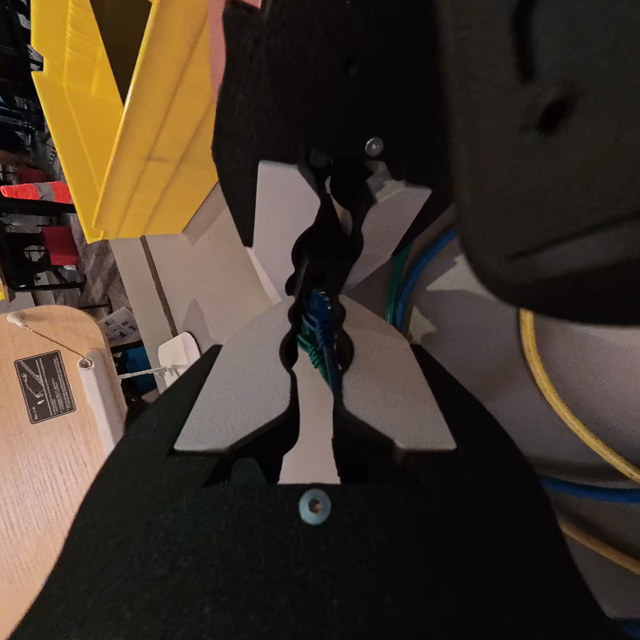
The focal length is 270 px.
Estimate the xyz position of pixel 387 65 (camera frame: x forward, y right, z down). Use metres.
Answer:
(0.069, 0.017, -0.066)

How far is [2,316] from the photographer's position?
0.284 m

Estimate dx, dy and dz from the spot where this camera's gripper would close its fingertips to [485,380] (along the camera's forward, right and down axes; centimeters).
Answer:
(2.3, 10.4, 4.7)

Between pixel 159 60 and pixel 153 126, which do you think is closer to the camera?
pixel 159 60

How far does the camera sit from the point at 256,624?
0.122ft

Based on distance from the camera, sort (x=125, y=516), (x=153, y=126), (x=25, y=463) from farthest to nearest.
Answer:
(x=25, y=463), (x=153, y=126), (x=125, y=516)

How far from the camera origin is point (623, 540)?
0.139 metres

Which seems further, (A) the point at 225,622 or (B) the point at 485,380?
(B) the point at 485,380

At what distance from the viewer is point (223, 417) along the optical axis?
69 mm

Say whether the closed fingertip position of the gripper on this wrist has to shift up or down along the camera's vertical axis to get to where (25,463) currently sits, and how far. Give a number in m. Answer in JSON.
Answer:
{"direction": "down", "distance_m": 0.158}

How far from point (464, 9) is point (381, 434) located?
73mm

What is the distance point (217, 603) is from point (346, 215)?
0.160m

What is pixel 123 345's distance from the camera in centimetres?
208.2

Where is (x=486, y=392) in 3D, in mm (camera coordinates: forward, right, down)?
(167, 104, 45)

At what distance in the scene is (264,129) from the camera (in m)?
0.081

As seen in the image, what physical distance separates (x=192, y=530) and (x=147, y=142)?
0.262 metres

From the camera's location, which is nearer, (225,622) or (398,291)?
(225,622)

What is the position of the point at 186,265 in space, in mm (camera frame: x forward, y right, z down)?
(378, -188, -77)

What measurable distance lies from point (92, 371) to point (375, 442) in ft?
1.099

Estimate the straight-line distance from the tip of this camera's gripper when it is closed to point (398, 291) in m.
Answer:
0.071

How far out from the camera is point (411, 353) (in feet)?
0.296

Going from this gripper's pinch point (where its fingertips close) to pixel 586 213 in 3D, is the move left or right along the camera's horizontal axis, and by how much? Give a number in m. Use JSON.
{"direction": "right", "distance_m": 0.028}

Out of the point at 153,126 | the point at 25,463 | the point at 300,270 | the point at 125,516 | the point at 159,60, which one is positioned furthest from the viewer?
the point at 25,463

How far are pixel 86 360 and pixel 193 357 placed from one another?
0.137 meters

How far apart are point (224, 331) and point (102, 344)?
133 millimetres

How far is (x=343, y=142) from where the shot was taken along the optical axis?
8.4cm

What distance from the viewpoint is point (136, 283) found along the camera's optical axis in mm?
516
